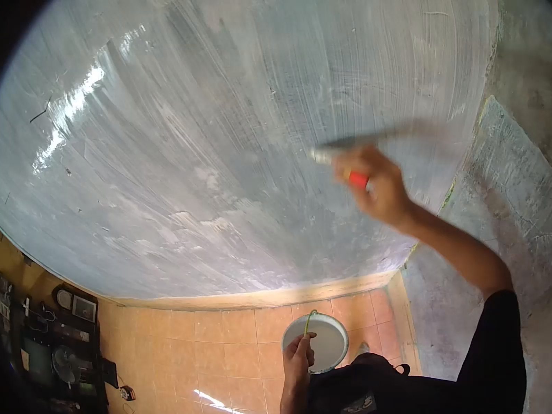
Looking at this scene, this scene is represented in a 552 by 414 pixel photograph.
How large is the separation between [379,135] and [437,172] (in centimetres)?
22.6

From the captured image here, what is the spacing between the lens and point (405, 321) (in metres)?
0.986

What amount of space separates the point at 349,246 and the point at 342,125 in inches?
19.96

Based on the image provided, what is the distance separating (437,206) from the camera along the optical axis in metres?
0.534

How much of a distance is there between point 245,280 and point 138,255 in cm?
50.5

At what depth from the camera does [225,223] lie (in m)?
0.568

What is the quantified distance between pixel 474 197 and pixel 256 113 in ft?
1.799

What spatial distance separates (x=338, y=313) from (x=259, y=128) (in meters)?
1.461

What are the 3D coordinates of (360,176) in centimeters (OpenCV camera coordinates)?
(9.6, -3.6, 22.8)

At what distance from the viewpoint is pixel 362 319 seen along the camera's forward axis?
4.184 ft

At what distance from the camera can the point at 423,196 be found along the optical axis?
501 mm

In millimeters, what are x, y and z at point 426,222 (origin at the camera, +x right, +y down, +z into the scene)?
(215, 21, 250)

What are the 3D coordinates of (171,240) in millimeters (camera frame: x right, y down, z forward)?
(-350, 108, 636)

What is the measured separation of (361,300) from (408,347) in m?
0.516

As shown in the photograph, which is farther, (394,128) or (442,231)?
(394,128)

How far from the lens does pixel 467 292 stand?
0.402 m

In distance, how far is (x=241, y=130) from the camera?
344 millimetres

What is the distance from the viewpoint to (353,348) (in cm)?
118.0

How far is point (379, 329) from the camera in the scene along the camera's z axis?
120.5cm
